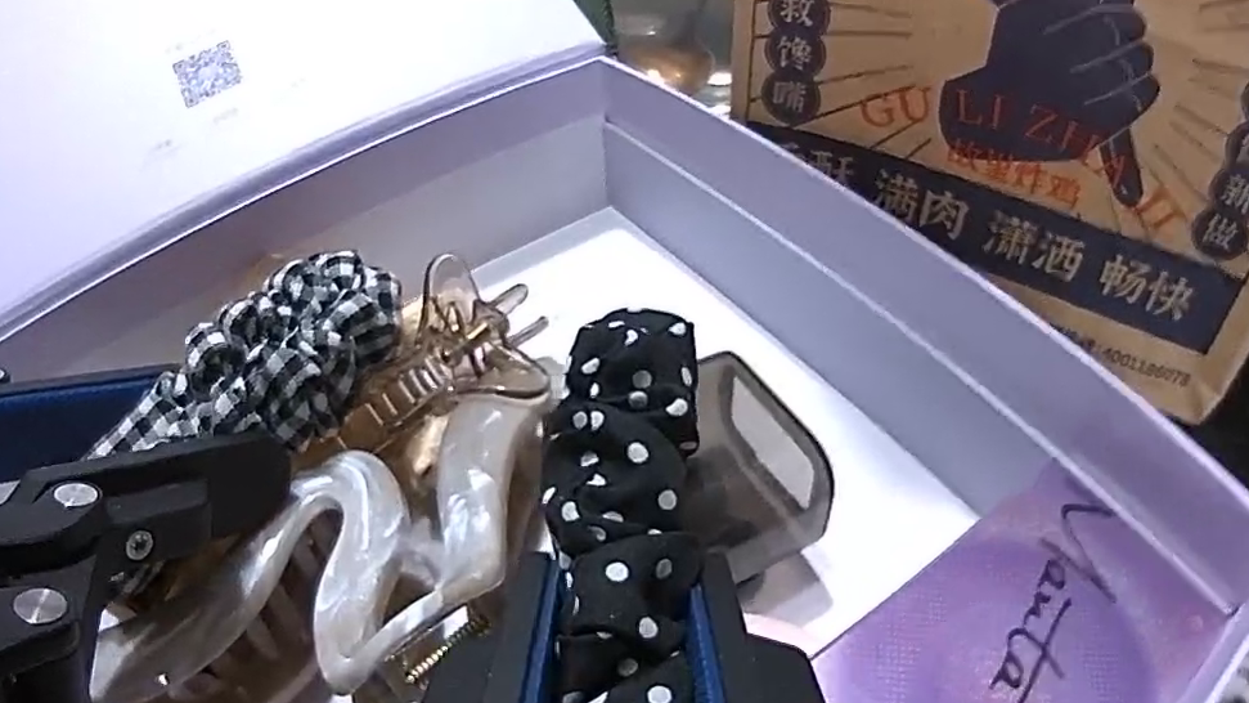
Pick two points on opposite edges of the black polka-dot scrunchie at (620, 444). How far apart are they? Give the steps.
Physical size ≈ 1.8 cm
Edge pixels: (558, 617), (685, 611)
Size in the image = √((685 − 558)² + (617 − 611)²) = 127 px
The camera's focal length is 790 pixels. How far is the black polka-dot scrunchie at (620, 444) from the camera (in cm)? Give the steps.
Distance = focal length × physical size ÷ size in the image = 790 × 1.8 ÷ 127 = 11.2 cm
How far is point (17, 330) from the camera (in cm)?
16.3
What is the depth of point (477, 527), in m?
0.138
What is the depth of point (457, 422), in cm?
15.7
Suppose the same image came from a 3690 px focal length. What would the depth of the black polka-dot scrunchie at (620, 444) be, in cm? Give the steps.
Distance = focal length × physical size ÷ size in the image = 3690 × 1.8 ÷ 127 = 52.3 cm
